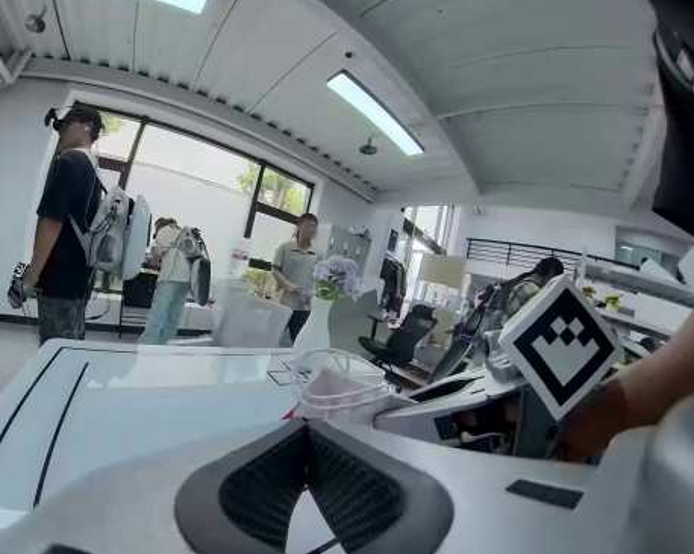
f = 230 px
Q: Calculate the distance from the packet @ x=340, y=377 to pixel x=268, y=212. Roughly is fine. Reply in plain English.
A: Measured point to point, the packet @ x=340, y=377 and pixel x=268, y=212 are 342 centimeters apart.
Q: Calculate the distance from pixel x=288, y=96 to pixel x=320, y=214. Roughly is fine. Reply in plain English.
A: Measured point to point, pixel x=288, y=96 and pixel x=320, y=214 are 178 centimeters apart.
Q: Calculate the distance from pixel x=185, y=117 to pixel x=415, y=124. Roughly is fine. Reply in plain English.
A: Measured point to point, pixel x=185, y=117 and pixel x=415, y=124 are 258 centimeters apart.
Q: Calculate the distance from pixel x=320, y=126 to pixel x=435, y=433. Roughly is fine. Reply in plain English.
A: Measured point to point, pixel x=320, y=126 and pixel x=435, y=433 are 323 centimeters apart.
Q: What distance is the packet @ x=340, y=377 from the camera at? Roughly is fine. Reply in plain English.
A: The distance between the lens and the packet @ x=340, y=377 is 22 centimeters.
Q: What is the depth value of pixel x=268, y=212? Roughly is fine. Reply in plain English.
A: Pixel x=268, y=212 lies at roughly 327 centimeters from the camera.
Q: How far away does pixel x=185, y=117 sit from the point where this was shot? Roughly is fine. Reply in plain English.
A: Pixel x=185, y=117 is at a depth of 203 centimeters.
Q: Assess if pixel x=320, y=126 is at a larger distance from the camera than pixel x=435, y=433. Reply YES or NO.
A: YES
